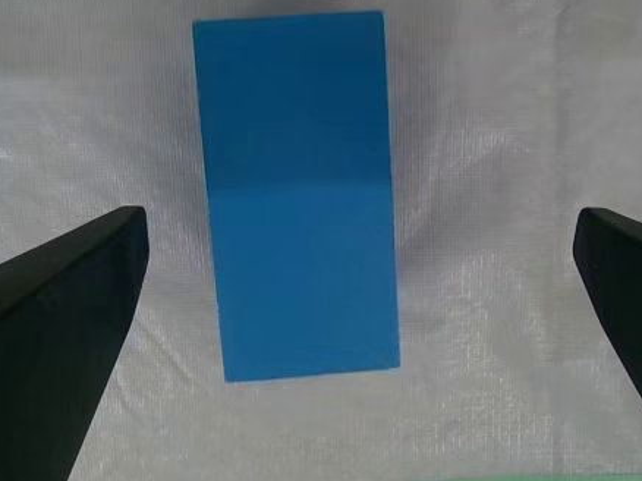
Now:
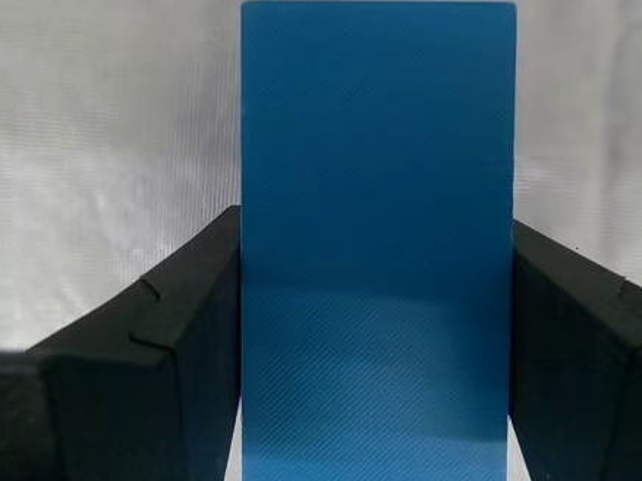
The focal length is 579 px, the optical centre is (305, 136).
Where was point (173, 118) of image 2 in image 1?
[178, 125]
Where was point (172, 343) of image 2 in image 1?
on the gripper
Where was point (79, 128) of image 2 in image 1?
[98, 143]
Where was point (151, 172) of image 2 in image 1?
[165, 174]
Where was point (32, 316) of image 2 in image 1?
hidden
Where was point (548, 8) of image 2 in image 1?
out of view
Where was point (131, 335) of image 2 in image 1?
on the gripper
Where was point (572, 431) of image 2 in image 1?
on the gripper
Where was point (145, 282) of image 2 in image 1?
on the gripper
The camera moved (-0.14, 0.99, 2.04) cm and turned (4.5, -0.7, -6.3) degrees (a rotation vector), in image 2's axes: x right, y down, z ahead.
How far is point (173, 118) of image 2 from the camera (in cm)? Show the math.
Match in image 1: (178, 125)
Lens distortion: small
Without the rotation = (178, 125) rotated by (-4.5, 0.7, 6.3) degrees = (185, 157)
Shift in y = 157 - 118 = 39 px
Pixels from centre = 157 - 136 = 21 px
Depth = (focal length × move down - pixels from centre × move ahead) / shift = (579 × 0.99 - 21 × 2.04) / 39 = (573.21 - 42.84) / 39 = 530.37 / 39 = 13.6 cm
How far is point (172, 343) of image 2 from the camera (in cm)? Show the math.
Match in image 1: it moves with the camera, so can't triangulate
Depth by eye ≈ 5.8 cm
